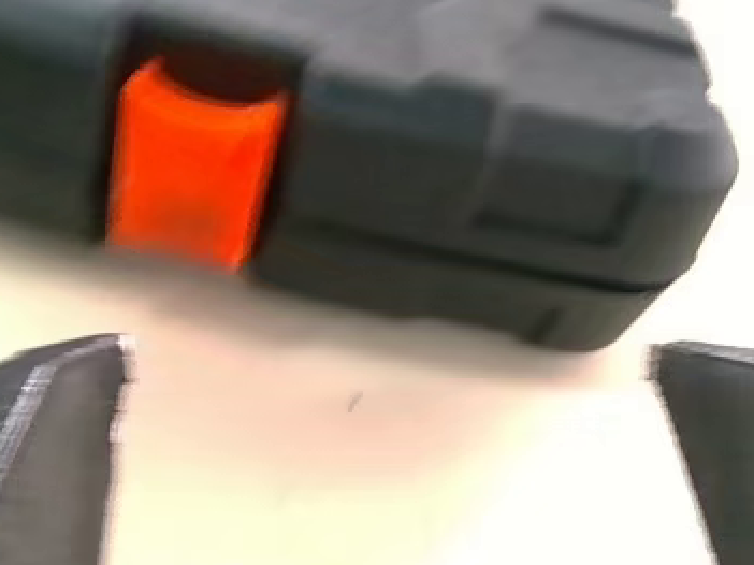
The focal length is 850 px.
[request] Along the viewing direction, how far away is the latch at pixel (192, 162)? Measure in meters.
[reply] That's 0.157 m.
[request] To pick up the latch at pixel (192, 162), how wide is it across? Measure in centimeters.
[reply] Just about 3.0 cm.
